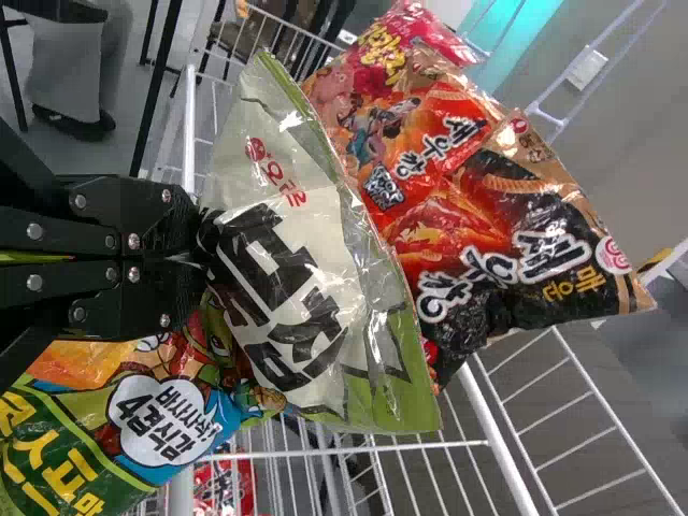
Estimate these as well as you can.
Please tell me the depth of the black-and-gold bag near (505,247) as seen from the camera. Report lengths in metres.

Roughly 0.300 m.

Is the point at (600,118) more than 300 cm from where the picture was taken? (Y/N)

N.

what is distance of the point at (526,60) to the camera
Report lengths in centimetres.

Roughly 173.9 cm.

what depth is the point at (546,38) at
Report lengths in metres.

Roughly 1.664 m.

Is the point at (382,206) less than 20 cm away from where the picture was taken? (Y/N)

N.

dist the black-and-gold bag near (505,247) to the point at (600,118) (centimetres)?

Roughly 139.6 cm.

